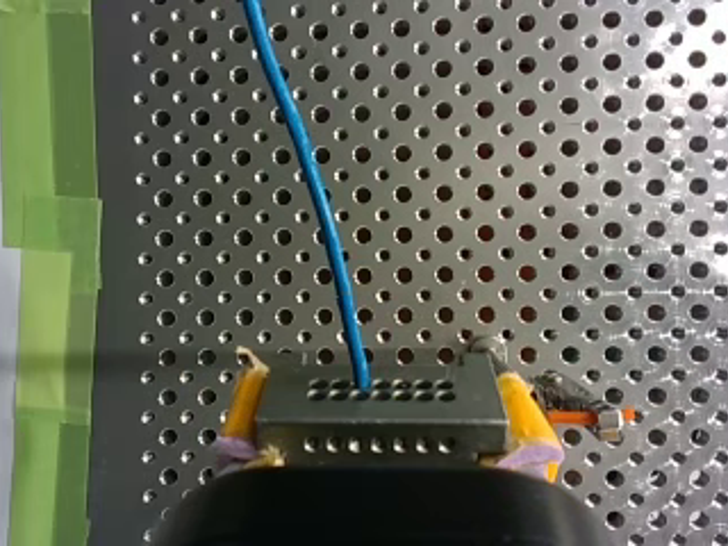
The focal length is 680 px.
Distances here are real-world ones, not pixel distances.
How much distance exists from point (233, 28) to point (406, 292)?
0.156m

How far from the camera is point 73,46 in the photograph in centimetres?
35.1

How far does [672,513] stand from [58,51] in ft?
1.245

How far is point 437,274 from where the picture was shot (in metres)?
0.344

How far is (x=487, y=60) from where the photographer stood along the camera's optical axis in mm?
335

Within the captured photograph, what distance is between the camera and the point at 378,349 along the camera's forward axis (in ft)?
1.112

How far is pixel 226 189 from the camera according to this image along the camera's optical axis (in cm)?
34.5

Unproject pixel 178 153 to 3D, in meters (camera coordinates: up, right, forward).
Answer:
(0.060, -0.093, 0.347)

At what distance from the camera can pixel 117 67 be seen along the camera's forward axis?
34.9cm

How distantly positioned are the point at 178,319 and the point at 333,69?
0.481 ft

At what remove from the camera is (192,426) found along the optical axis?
0.346 metres

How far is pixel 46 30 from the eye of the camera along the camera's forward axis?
0.353m

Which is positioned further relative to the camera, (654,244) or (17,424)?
(17,424)

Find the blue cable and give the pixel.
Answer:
(315,192)

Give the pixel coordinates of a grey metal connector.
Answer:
(383, 410)

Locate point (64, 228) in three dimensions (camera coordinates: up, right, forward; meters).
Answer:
(0.022, -0.152, 0.352)

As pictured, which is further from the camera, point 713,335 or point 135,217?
point 135,217

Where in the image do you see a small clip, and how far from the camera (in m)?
(574, 399), 0.189 m

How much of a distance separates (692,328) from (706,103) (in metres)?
0.108
